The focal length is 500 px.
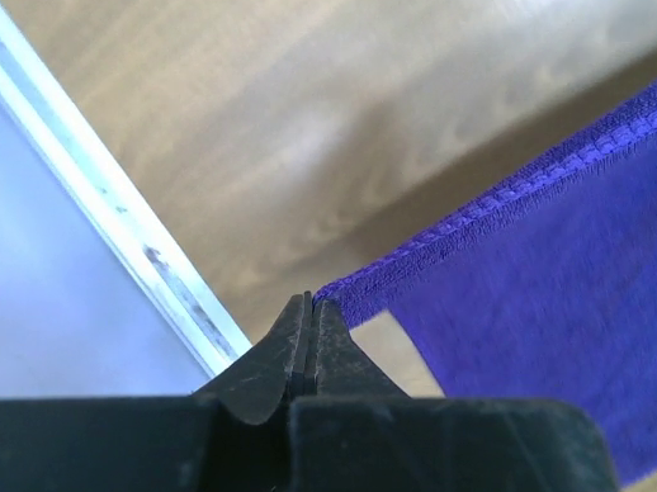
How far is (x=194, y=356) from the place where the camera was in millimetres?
281

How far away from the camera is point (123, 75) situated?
23.2 cm

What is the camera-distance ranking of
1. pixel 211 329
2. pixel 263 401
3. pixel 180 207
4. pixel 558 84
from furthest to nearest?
1. pixel 211 329
2. pixel 180 207
3. pixel 558 84
4. pixel 263 401

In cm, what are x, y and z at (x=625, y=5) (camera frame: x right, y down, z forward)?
(12.9, -10.4, 21.2)

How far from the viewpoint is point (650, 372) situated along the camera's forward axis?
25.2 cm

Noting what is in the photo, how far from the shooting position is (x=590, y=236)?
9.20 inches

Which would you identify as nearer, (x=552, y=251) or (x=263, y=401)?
(x=263, y=401)

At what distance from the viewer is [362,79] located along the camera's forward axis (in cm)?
22.6

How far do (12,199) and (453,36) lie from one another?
0.22 metres

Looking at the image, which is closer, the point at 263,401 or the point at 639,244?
the point at 263,401

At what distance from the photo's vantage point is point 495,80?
0.22 meters

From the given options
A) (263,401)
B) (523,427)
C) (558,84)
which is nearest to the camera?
(523,427)

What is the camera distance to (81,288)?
24.7 centimetres

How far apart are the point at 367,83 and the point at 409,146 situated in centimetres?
3.5

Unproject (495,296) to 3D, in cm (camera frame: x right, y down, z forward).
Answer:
(8.3, 2.5, 24.5)

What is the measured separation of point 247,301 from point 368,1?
0.15 metres

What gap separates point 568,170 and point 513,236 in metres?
0.04

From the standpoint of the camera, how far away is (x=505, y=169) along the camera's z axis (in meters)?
0.23

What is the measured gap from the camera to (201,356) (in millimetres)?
281

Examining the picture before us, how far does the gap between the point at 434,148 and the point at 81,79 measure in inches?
6.65

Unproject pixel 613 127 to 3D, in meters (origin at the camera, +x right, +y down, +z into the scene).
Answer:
(0.121, -0.050, 0.207)

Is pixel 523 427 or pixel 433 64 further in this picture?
pixel 433 64

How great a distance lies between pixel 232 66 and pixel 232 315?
0.12 meters
